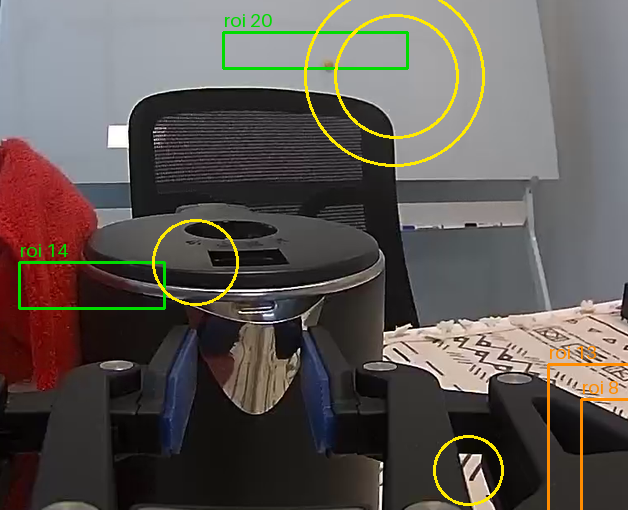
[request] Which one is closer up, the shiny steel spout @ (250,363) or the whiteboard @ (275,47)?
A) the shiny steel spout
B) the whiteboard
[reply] A)
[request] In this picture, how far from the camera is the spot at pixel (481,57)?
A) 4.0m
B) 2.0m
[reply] B)
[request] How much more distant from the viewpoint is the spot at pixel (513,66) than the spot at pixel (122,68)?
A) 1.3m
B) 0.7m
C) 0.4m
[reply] C)
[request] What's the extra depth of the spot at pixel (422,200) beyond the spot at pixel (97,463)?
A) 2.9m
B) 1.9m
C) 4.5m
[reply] B)
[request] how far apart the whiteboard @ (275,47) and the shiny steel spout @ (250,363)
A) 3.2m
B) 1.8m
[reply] B)
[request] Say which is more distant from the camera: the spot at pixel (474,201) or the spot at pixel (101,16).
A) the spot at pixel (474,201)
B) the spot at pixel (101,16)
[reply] A)
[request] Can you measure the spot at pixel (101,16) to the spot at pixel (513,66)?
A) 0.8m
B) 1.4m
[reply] B)
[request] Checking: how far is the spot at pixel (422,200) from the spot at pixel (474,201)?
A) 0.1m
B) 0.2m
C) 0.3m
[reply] B)
